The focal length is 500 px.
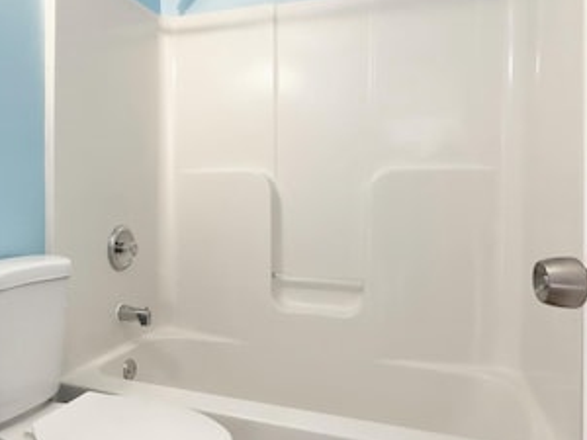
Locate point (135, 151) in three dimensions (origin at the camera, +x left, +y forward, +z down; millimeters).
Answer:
(641, 1885, -278)

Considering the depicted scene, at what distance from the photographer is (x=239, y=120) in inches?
80.4

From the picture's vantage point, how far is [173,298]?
82.9 inches

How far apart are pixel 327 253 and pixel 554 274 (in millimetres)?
1505

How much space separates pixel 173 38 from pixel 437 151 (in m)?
1.17

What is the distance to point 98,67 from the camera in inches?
64.0

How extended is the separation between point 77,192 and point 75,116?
25 cm

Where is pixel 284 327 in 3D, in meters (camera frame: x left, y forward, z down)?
(0.06, 2.01, 0.41)

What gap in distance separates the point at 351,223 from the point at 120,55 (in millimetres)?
1090

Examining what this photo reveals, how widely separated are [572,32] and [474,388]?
3.71ft

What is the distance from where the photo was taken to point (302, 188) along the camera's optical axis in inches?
79.4

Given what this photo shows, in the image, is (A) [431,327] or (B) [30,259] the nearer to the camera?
(B) [30,259]

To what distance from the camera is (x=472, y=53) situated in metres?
1.86

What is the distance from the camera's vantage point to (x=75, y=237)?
1.54m

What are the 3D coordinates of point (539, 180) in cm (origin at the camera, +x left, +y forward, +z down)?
(-70, 164, -13)

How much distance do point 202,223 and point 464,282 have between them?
1.01 meters

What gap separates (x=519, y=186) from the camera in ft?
6.11

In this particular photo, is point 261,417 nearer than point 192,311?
Yes

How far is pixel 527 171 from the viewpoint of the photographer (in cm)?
180

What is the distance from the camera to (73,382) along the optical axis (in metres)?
1.39

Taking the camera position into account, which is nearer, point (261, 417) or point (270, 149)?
point (261, 417)
